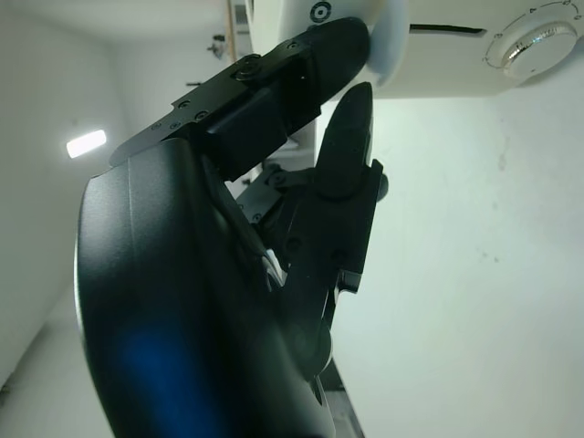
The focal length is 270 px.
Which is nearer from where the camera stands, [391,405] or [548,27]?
[548,27]

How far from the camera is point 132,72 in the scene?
3512mm

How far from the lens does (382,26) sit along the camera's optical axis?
0.100 m

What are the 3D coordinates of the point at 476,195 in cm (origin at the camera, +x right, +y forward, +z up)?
(14.9, 21.0, 1.3)

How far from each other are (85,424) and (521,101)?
3.022 meters

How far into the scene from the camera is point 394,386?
36.8cm

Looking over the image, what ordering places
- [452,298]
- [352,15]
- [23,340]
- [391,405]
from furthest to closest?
1. [23,340]
2. [391,405]
3. [452,298]
4. [352,15]

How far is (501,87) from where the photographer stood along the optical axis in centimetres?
15.3

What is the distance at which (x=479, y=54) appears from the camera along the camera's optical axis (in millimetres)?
128

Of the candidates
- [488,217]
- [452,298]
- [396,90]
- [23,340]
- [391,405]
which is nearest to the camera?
[396,90]

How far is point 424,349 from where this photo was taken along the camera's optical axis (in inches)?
11.59

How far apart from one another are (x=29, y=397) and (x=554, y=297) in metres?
3.423

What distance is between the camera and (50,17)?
2.614 meters

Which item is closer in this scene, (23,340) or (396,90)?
(396,90)

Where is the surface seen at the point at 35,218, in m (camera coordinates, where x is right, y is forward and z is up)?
(-2.202, 2.357, -0.058)

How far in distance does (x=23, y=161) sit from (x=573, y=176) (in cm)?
327.8

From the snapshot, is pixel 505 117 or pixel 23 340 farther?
pixel 23 340

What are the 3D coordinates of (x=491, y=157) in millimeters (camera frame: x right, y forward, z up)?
(149, 194, 39)

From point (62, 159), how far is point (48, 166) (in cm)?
16.3

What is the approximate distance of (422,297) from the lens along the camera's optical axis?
0.946 ft

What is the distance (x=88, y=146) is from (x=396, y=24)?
12.025 ft

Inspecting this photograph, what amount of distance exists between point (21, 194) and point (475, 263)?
315.7 centimetres

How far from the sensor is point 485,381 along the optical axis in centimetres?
22.1
